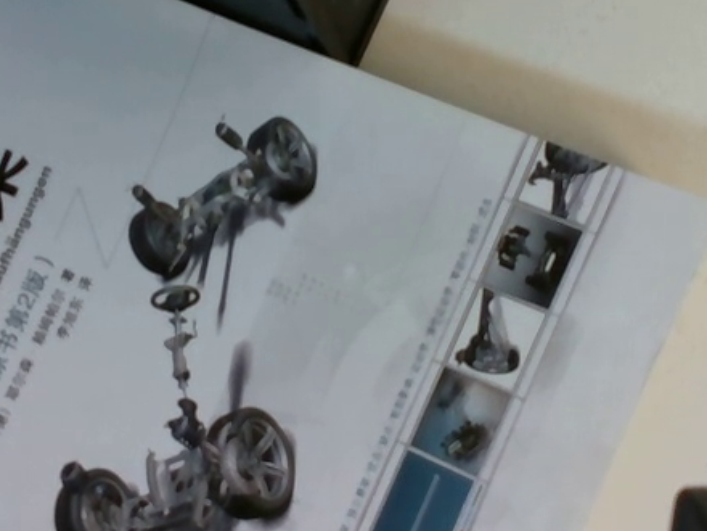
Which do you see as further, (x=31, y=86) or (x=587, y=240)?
(x=31, y=86)

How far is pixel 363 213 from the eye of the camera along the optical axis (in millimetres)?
290

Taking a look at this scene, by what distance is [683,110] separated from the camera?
1.012 feet

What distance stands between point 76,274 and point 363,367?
0.096 metres

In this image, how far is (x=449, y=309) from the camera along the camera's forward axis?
282 mm

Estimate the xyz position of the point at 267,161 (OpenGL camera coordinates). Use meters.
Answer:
(-0.026, 0.032, -0.298)

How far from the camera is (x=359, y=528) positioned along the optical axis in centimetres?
27.7

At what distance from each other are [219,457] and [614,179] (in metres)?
0.141

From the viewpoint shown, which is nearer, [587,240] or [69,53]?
[587,240]

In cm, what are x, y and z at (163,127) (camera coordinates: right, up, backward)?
(-6.0, 4.3, -30.5)

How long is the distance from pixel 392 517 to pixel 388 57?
0.151 metres

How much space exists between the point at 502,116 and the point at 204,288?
0.112m

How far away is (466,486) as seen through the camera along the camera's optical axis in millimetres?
274

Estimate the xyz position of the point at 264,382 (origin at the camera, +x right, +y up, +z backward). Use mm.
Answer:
(-27, -35, -288)

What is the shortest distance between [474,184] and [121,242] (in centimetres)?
11.1

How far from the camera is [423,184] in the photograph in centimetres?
28.8

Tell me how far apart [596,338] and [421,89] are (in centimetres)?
10.4

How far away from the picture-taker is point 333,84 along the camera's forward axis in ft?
0.974

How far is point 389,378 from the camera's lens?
282 millimetres

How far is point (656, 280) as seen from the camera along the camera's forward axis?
27.2 centimetres
